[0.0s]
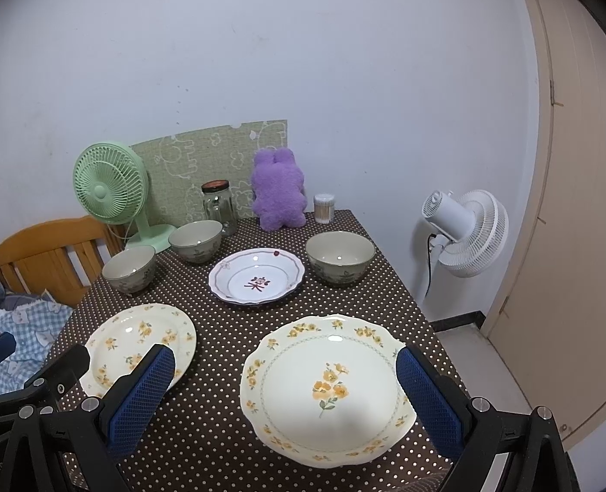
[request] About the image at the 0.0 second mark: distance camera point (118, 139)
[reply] 595 mm
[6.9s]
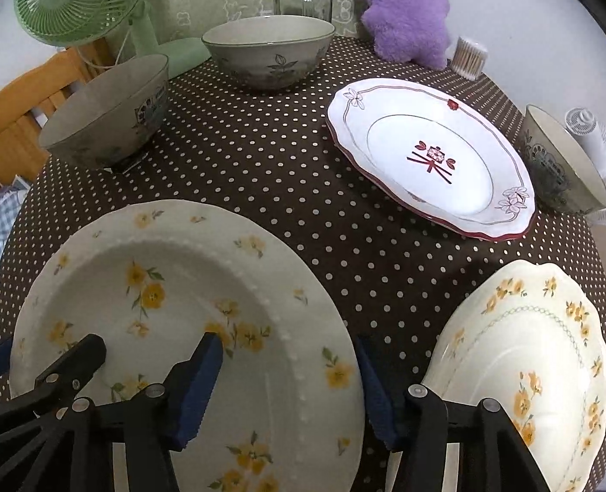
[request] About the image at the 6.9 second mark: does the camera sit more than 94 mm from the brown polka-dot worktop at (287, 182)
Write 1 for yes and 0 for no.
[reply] 1
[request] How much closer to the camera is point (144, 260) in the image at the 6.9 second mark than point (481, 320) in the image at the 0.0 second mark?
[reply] 1075 mm
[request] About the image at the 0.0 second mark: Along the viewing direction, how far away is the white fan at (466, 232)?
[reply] 670 mm
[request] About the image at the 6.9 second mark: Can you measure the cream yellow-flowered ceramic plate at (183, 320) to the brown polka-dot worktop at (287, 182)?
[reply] 108 mm
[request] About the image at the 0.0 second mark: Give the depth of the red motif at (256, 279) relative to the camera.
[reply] 492 mm
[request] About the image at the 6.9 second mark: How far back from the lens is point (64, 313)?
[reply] 104 mm
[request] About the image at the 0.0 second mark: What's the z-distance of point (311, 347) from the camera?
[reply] 339 mm
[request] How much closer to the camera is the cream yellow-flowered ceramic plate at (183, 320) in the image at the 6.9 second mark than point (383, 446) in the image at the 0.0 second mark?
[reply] 75 mm
